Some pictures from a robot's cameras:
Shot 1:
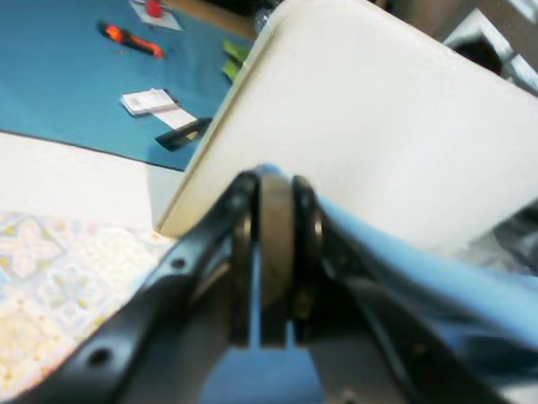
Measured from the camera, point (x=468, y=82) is 22.3 inches away.
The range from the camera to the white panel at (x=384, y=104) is 22.3 inches.
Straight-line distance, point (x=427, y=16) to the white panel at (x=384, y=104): 110.8 inches.
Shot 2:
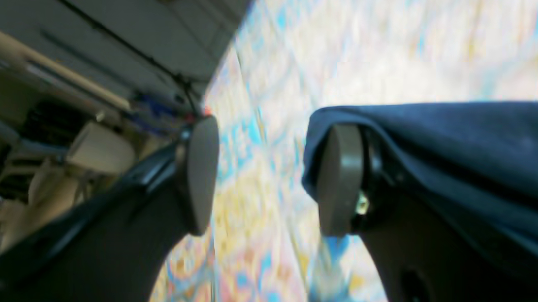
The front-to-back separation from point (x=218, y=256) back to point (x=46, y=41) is 52.9 inches.
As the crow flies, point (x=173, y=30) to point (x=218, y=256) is 66.7 inches.
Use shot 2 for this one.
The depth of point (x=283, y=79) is 16.9 inches.
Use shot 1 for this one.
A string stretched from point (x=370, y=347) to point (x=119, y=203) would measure 27.4 inches.
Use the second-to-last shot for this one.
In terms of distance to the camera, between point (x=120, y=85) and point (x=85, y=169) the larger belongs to point (x=120, y=85).
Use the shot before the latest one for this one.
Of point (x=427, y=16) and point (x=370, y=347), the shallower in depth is point (x=370, y=347).
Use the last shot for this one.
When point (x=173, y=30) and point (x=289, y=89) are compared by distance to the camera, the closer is point (x=289, y=89).
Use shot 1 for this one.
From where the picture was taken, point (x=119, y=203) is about 27.7 inches away.
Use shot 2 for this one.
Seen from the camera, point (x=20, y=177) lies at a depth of 100.4 inches.
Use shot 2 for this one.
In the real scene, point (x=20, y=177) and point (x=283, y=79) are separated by 122.4 inches, point to point.
